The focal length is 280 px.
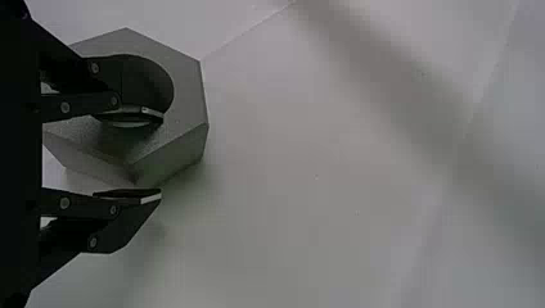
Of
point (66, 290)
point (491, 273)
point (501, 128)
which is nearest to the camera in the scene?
point (66, 290)

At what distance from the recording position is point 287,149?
25.7 centimetres

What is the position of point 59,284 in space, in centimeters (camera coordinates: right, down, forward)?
(-13.9, 8.3, 17.8)

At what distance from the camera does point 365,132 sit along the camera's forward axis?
0.280 meters

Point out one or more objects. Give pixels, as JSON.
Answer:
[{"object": "hex nut", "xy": [185, 96]}]

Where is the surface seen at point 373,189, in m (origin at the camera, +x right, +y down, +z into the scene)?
(0.090, 0.030, 0.252)

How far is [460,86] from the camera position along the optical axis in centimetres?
35.2

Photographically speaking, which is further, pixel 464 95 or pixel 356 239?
pixel 464 95

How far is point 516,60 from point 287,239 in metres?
0.456

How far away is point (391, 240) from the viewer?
0.766 feet

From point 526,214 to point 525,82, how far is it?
0.729ft

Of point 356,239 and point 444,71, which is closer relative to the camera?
point 356,239

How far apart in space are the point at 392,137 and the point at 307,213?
5.01 inches

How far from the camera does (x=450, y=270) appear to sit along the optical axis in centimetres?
23.5

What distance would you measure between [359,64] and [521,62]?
0.292 m

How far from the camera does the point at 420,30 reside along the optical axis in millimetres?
384

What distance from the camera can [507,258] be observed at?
25.6 centimetres

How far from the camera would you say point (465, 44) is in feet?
1.307
